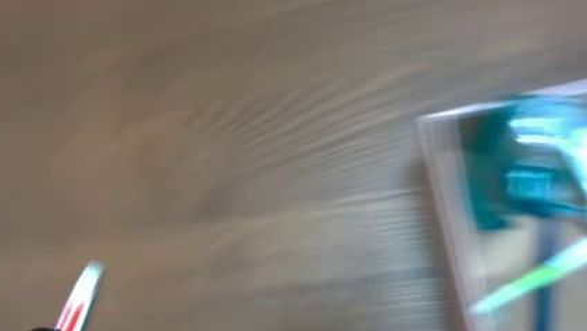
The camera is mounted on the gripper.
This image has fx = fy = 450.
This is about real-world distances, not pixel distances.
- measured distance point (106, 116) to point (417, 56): 0.331 m
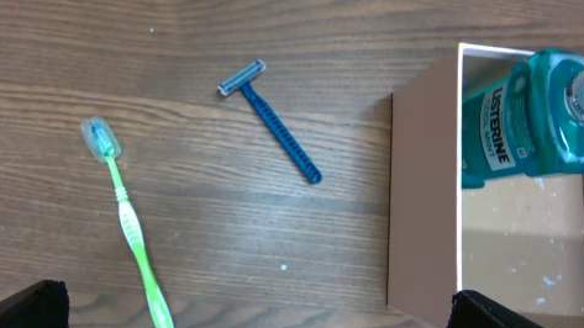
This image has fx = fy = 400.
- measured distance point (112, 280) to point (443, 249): 0.240 m
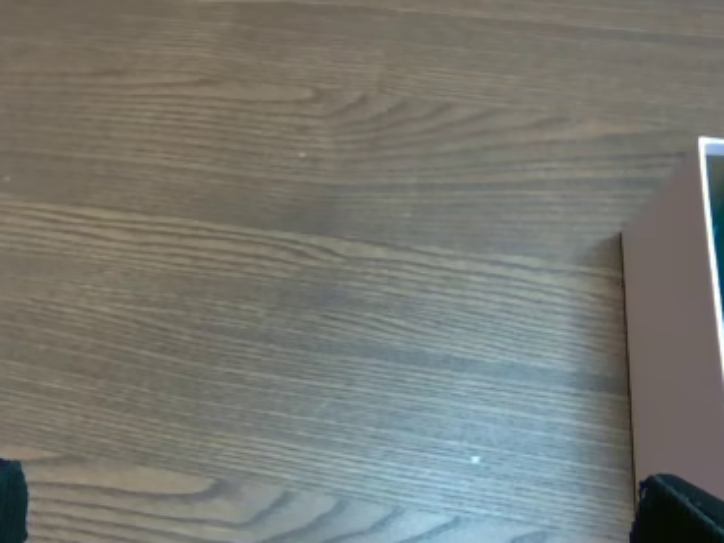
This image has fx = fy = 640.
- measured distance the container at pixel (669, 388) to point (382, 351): 0.155 m
